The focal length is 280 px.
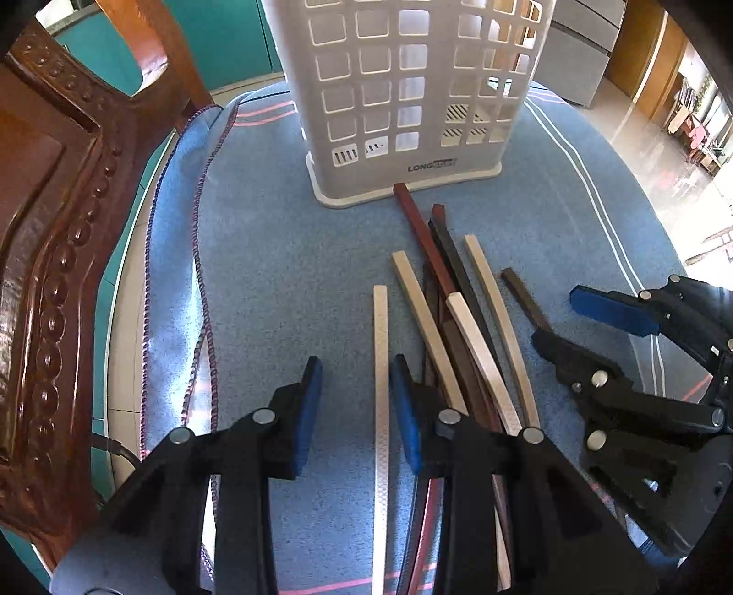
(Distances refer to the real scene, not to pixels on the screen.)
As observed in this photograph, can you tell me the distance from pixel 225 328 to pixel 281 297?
3.3 cm

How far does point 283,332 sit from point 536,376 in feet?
0.421

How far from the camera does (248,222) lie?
0.503 ft

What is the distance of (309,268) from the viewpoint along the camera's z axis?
0.145 meters

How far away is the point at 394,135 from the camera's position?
0.415 ft

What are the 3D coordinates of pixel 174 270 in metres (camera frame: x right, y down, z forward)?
(-0.106, -0.015, 0.141)

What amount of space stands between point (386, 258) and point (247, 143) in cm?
14.2

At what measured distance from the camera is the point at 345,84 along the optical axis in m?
0.093

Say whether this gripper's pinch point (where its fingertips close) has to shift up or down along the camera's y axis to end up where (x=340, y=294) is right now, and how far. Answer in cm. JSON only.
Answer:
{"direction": "up", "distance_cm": 3.5}

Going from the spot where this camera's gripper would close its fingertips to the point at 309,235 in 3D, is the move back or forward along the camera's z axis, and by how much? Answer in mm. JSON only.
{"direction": "forward", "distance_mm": 22}

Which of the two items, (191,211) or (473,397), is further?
(191,211)

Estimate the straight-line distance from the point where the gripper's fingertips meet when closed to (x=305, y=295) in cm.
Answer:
4.3

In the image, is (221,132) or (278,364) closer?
(278,364)

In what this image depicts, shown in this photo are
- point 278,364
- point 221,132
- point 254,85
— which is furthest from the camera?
point 254,85

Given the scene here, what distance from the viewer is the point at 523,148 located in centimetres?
17.3

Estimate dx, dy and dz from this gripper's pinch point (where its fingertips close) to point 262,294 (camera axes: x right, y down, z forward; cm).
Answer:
(-4.6, -3.5, 0.7)

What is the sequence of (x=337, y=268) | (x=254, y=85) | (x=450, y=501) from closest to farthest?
1. (x=450, y=501)
2. (x=337, y=268)
3. (x=254, y=85)

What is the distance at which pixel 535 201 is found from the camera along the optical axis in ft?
0.511

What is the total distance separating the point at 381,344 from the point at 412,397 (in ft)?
0.130

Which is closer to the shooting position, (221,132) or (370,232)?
(370,232)

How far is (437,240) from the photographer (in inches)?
5.67

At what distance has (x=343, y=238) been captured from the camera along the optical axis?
6.00 inches

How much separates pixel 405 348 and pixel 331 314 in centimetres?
3.8

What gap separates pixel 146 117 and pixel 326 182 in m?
0.122

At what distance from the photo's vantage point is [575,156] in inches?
6.48

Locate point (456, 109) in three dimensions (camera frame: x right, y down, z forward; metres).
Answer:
(0.053, -0.096, 0.116)

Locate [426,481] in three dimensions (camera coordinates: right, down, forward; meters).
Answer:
(0.032, 0.082, 0.102)
